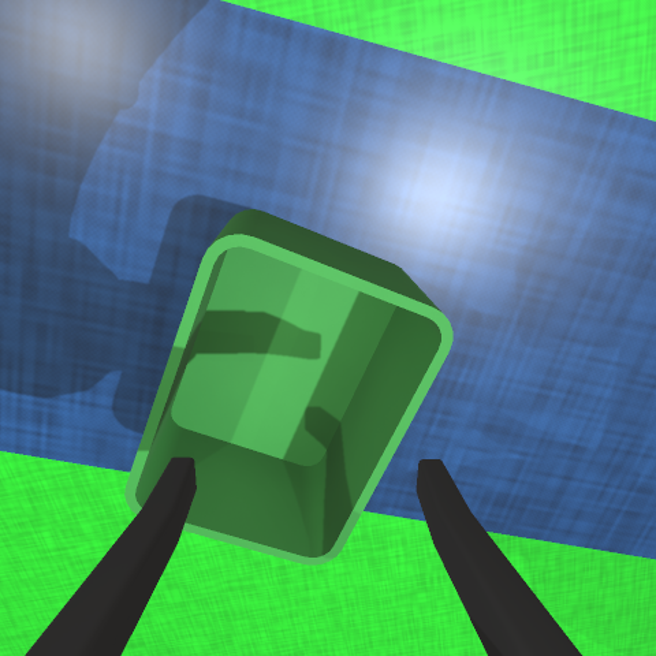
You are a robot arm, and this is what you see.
Taken left-right from the claw, the bin near (289, 387) is located 1.0 cm to the left.
The forward distance from the fingertips along the gripper's pointing direction to the bin near (289, 387) is 9.9 cm.
Relative to the gripper, the surface at (25, 480) is on the left.
Per the wrist feed, pointing the jaws at the surface at (25, 480) needs a move down.
The alignment correction needed for the surface at (641, 644) in the gripper frame is 23.3 cm to the right and 22.3 cm down.
